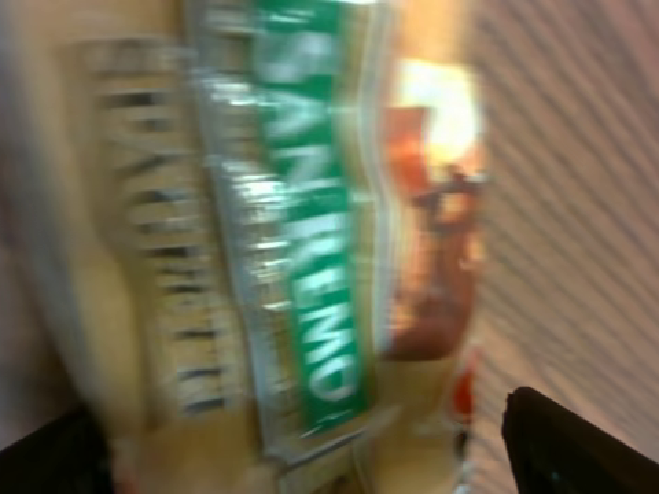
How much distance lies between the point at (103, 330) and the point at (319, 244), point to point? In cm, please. about 4.0 centimeters
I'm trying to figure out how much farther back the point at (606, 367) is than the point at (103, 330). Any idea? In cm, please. about 11.3 centimeters
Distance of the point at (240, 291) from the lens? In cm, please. about 7.9 centimeters
